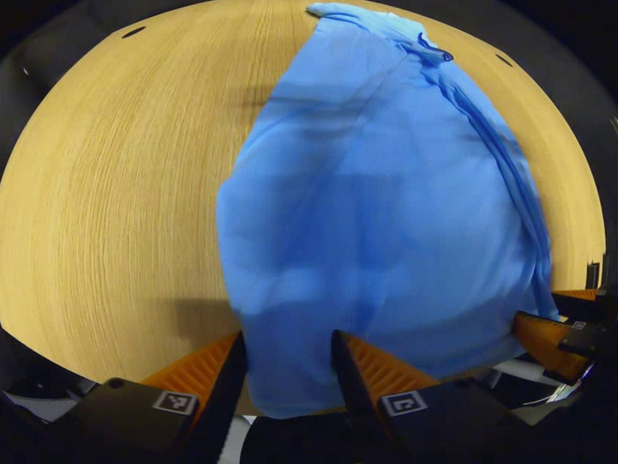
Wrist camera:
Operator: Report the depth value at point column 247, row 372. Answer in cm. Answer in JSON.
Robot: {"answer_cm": 13.2}
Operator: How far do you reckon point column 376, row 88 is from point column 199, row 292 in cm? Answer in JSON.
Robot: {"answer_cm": 23.9}
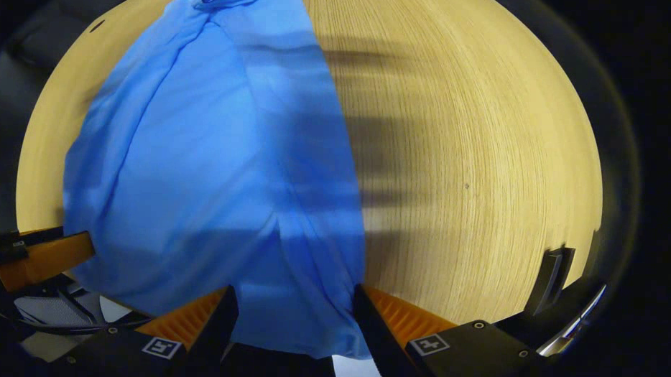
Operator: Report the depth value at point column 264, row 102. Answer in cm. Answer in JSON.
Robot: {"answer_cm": 14.2}
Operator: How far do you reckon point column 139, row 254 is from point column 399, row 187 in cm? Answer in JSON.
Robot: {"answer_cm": 20.8}
